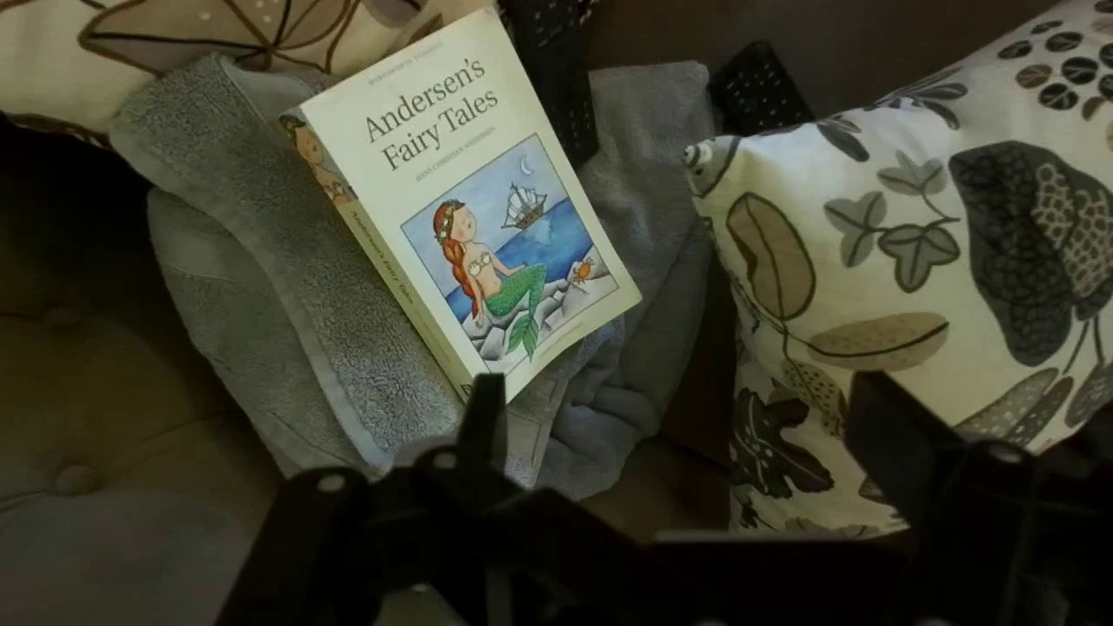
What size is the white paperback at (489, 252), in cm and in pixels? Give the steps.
Real size ≈ 19.3 cm
Edge pixels: (384, 60), (548, 361)
Size in pixels = sqrt((548 - 384)^2 + (361 - 60)^2) = 343 px
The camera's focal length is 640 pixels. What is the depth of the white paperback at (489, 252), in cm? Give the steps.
Distance = focal length * real size / size in pixels = 640 * 19.3 / 343 = 36.0 cm
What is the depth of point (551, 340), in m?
0.40
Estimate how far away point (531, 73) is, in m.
0.41
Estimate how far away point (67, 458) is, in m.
0.35
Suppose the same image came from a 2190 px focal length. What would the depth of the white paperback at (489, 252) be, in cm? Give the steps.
Distance = focal length * real size / size in pixels = 2190 * 19.3 / 343 = 123.2 cm
